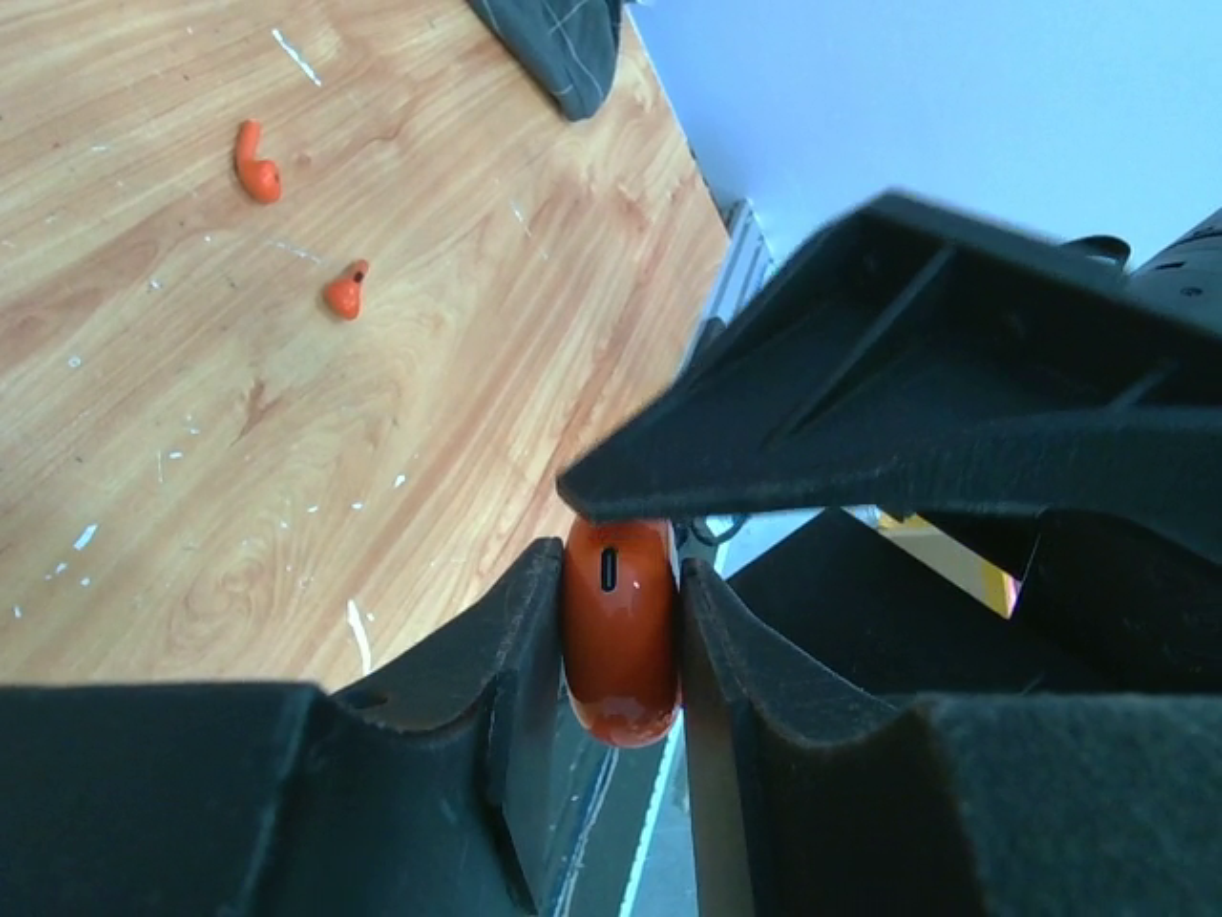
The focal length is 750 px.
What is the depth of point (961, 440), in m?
0.11
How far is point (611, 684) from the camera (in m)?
0.12
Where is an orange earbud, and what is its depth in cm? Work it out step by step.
Pixel: (256, 172)
Endpoints: (239, 128), (270, 202)
Apparent span = sqrt((270 - 239)^2 + (202 - 128)^2) = 80 px
Real span: about 3.1 cm
Depth = focal length * real span / apparent span = 750 * 3.1 / 80 = 29.1 cm
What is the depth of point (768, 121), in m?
0.73
